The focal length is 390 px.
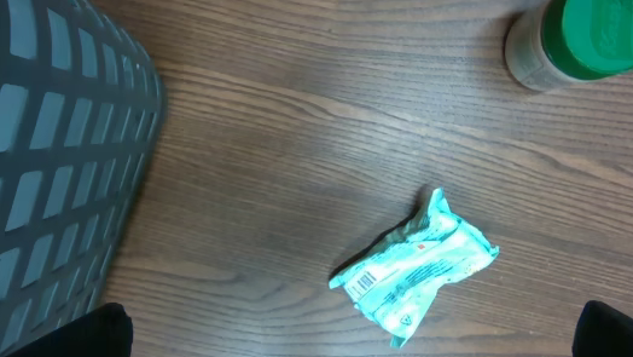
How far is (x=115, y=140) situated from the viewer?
23.5 centimetres

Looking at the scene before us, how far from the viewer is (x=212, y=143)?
1.096 feet

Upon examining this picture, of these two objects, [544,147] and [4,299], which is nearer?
[4,299]

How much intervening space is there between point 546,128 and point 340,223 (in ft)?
0.629

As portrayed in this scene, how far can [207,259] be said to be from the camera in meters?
0.344

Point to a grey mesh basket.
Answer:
(35, 176)

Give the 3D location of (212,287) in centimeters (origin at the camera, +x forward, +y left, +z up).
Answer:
(34.7, 9.1, -9.5)

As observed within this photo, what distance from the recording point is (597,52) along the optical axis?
0.232m

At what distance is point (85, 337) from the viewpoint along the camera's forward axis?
0.251ft

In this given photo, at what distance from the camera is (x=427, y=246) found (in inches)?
11.97

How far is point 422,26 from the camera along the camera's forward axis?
316mm

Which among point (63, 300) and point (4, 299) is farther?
point (63, 300)

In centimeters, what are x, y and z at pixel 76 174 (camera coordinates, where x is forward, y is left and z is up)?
(20.5, 12.1, 0.2)

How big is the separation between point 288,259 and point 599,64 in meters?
0.267

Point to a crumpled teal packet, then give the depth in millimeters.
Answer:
[416, 270], 312 millimeters

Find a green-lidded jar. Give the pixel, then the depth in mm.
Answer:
[593,29], 231 mm

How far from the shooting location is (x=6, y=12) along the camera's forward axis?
13.6cm

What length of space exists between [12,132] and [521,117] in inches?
13.06

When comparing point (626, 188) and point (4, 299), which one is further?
point (626, 188)

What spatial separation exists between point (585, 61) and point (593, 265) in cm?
19.4
